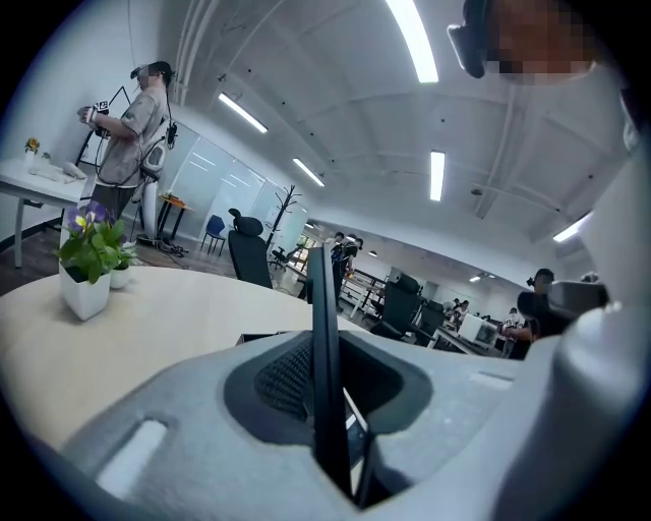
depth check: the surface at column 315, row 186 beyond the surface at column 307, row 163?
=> Yes.
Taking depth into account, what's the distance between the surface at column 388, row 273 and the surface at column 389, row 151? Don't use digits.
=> Four hundred five centimetres.
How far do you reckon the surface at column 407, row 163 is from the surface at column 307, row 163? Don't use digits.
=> Three hundred five centimetres.
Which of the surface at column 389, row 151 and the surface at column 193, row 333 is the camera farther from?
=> The surface at column 389, row 151.
